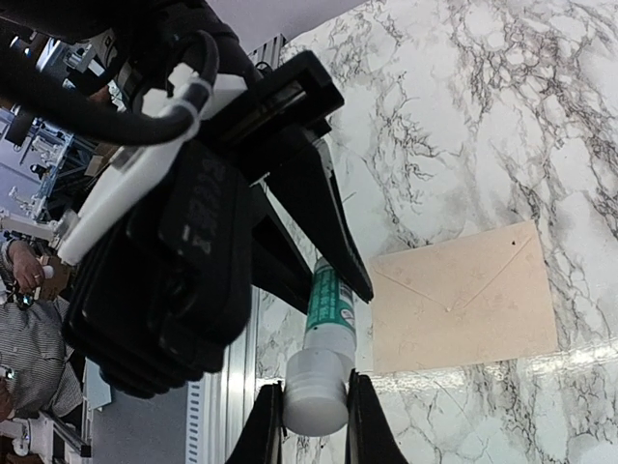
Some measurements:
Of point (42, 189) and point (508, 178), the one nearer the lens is point (508, 178).
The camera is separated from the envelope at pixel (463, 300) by 25.3 centimetres.
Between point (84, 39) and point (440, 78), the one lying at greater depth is point (440, 78).
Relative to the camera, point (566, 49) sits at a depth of 25.8 centimetres.
